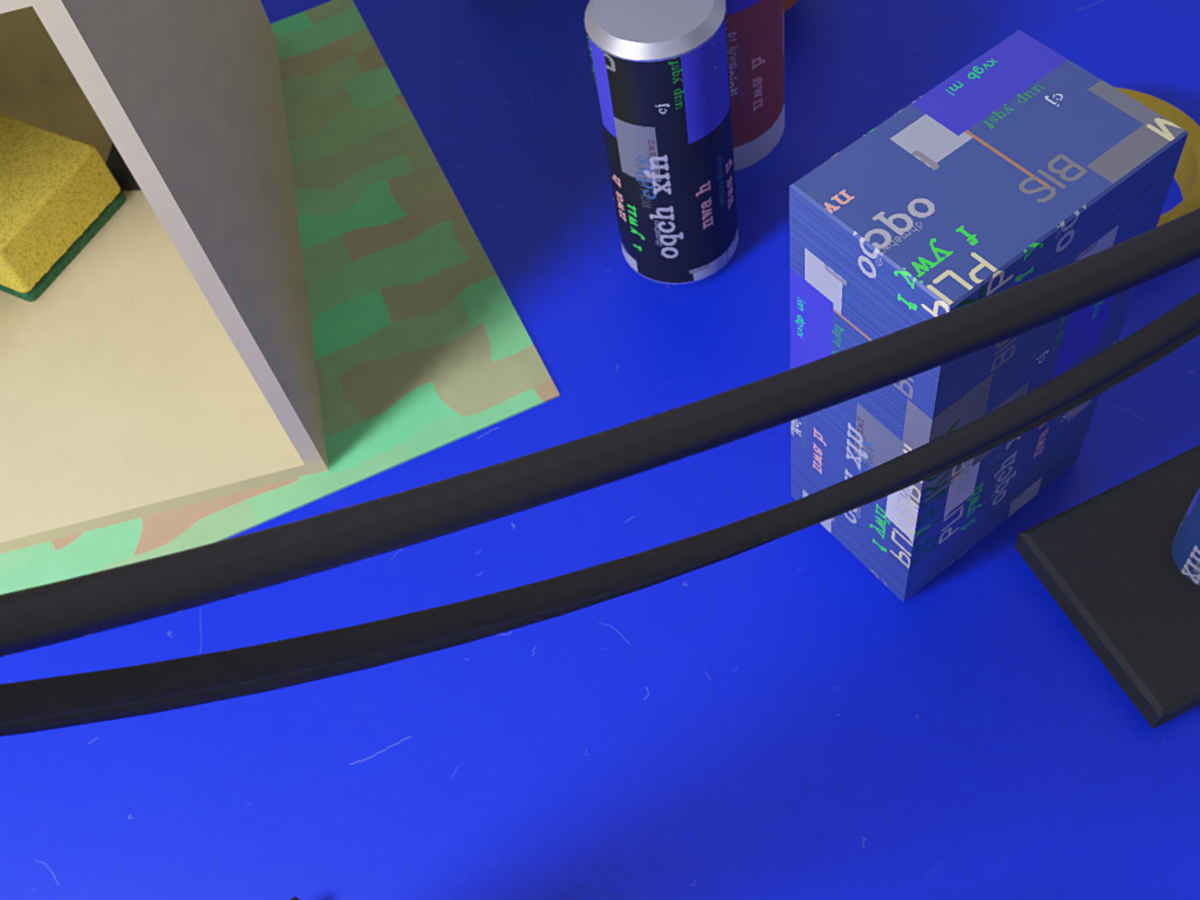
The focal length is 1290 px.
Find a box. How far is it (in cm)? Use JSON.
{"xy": [949, 240], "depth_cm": 34.9}
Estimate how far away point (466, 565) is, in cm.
51.4
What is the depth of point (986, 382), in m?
0.39
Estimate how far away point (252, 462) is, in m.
0.54
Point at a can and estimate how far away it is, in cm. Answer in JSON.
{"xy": [667, 132], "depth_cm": 49.8}
